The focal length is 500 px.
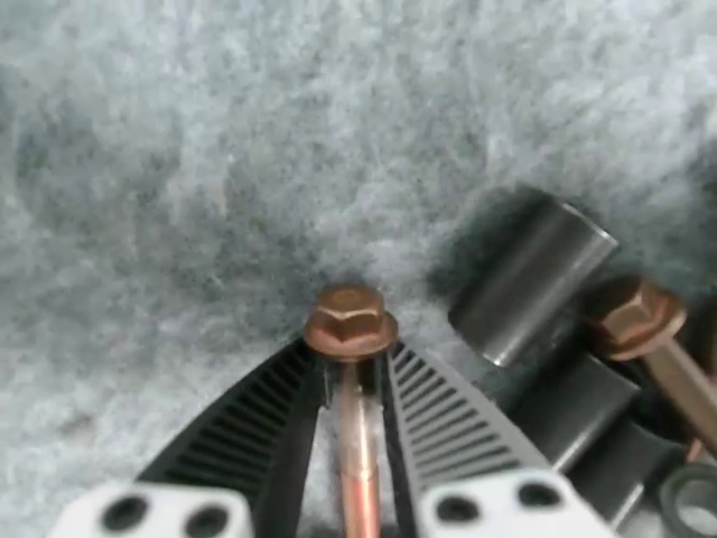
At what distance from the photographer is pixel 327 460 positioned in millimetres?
131

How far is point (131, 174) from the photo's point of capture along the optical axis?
108mm

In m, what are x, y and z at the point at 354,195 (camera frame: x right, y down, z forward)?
(-0.001, -0.016, 0.107)

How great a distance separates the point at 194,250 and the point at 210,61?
40 millimetres

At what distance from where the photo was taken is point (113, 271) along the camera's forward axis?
0.12m

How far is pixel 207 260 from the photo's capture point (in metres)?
0.11

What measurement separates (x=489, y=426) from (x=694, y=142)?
0.07m

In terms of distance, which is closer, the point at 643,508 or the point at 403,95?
the point at 403,95

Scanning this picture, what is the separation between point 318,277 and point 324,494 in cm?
6.2

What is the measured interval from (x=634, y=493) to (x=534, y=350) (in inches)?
1.66

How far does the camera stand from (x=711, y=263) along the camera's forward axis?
0.356 feet

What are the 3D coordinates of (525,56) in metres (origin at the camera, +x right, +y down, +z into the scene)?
(0.032, -0.041, 0.097)

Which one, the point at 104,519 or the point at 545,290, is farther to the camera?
the point at 545,290

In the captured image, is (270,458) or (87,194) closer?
(270,458)

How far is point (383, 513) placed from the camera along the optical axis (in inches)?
5.55

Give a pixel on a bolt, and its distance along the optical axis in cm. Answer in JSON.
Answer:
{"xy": [350, 323], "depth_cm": 10.8}

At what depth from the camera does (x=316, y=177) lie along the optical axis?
4.19 inches

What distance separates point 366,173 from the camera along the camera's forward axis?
0.11 meters
